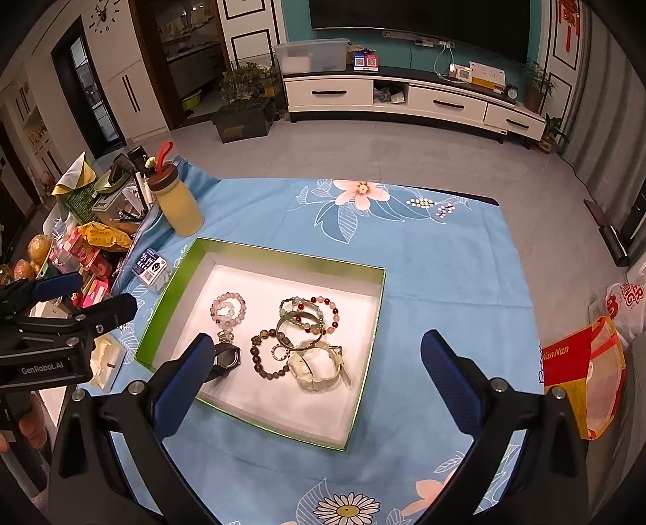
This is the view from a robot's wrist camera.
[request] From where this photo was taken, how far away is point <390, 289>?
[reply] 0.348m
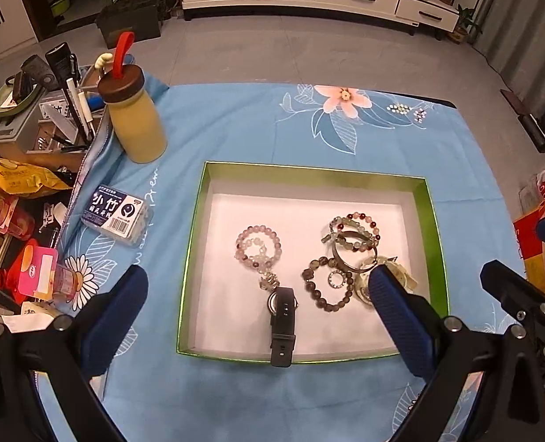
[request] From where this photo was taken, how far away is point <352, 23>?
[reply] 1.475m
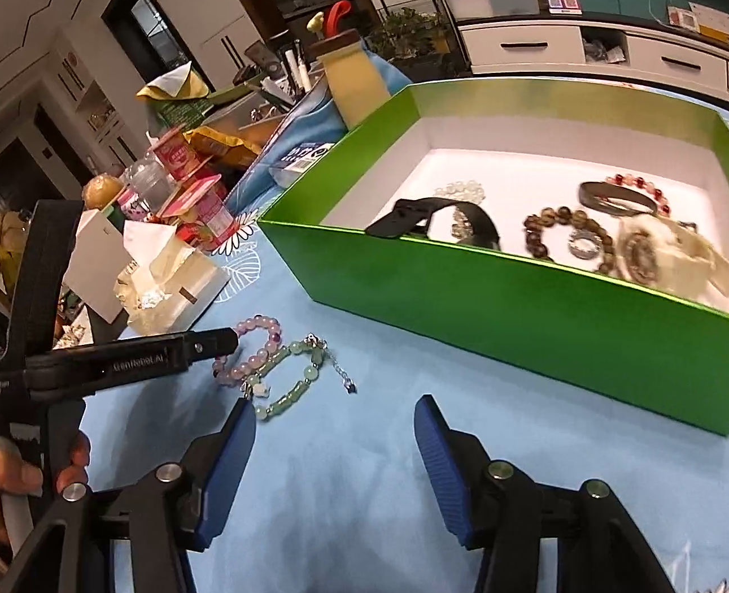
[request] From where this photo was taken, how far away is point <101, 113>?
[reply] 2.652m
